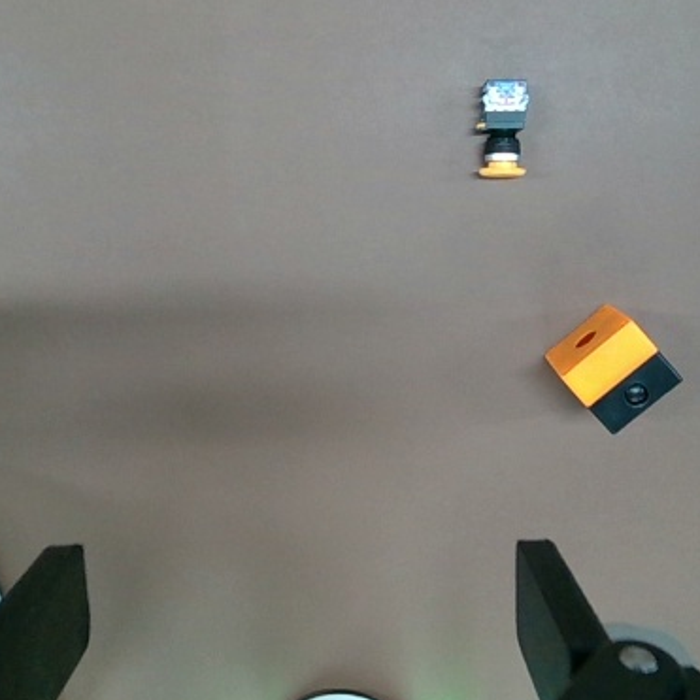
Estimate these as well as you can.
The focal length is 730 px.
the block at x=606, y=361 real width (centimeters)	7.0
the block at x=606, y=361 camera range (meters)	0.571
